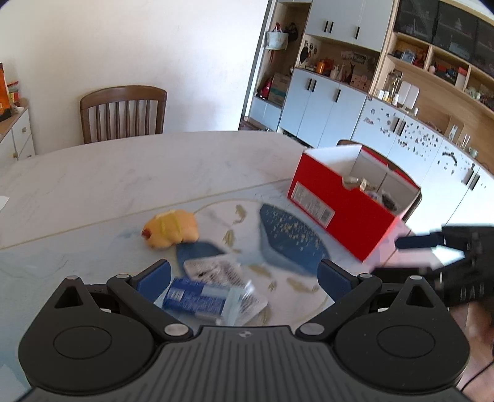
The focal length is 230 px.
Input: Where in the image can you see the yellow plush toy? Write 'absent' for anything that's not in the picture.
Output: (171, 228)
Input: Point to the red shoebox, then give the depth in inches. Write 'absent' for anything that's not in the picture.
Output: (339, 210), 15.0 in
